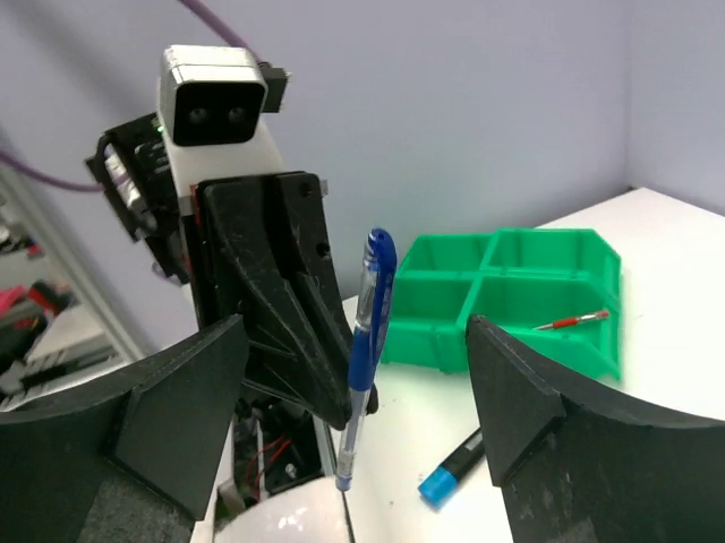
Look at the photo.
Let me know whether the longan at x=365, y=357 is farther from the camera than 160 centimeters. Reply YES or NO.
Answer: Not in view
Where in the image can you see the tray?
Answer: x=499, y=236
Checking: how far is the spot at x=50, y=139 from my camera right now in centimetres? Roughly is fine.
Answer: 62 centimeters
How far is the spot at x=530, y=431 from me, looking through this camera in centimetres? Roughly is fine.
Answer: 9 centimeters
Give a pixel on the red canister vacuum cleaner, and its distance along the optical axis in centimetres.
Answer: Red canister vacuum cleaner not found
